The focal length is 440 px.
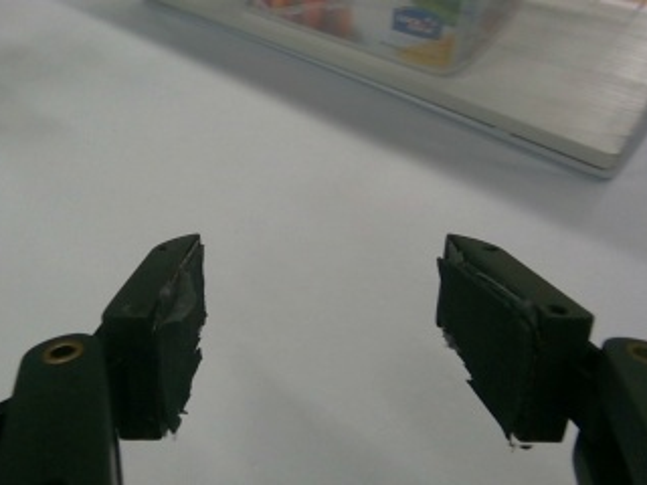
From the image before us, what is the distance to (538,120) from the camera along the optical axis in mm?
250

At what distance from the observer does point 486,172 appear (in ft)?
0.816

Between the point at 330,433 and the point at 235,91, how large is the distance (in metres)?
0.229

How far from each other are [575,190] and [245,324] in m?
0.182

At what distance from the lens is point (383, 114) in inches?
11.05

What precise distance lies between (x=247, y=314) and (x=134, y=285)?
126 millimetres

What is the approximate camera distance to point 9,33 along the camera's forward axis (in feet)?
1.159

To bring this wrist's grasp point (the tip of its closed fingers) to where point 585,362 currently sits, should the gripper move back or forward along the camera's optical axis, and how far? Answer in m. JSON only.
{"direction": "back", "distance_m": 0.040}

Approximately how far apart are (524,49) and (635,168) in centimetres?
10.1

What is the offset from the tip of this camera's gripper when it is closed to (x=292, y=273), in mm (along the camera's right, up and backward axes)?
(-14, -9, -99)

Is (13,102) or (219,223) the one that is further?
(13,102)

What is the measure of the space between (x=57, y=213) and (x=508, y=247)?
0.785ft

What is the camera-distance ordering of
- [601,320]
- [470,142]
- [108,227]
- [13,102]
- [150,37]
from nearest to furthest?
[601,320], [108,227], [470,142], [13,102], [150,37]

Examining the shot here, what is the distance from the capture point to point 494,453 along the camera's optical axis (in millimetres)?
166

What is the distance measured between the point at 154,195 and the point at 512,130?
203mm

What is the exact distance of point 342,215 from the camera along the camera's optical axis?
0.234 m

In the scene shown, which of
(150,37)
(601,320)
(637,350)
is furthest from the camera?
(150,37)

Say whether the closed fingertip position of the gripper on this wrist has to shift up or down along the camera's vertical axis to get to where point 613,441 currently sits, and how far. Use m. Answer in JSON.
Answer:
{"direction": "down", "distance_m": 0.021}

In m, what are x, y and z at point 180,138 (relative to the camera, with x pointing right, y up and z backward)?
(-0.091, 0.066, -0.272)

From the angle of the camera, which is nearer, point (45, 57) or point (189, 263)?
point (189, 263)

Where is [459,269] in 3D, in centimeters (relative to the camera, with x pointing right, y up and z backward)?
(2.7, -0.6, -9.2)

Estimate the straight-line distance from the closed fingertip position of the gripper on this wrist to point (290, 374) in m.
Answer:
0.086

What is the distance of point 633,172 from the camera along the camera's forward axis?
0.245 meters

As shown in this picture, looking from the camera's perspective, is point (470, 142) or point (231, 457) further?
point (470, 142)

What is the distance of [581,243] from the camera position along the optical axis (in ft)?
0.723

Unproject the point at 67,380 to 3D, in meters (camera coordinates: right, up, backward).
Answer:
(-0.036, -0.019, -0.058)

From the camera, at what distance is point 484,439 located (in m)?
0.169
